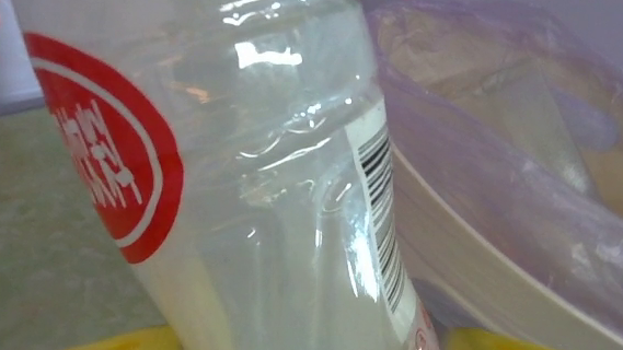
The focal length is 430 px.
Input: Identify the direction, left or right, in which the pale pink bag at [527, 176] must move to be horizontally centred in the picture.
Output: Left
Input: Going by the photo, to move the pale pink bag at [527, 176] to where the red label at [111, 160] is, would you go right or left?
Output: Left
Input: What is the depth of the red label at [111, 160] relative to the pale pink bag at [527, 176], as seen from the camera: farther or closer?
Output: Closer
